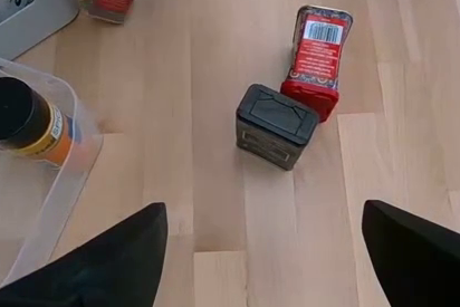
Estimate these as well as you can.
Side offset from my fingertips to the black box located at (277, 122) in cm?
Right 2.4 cm
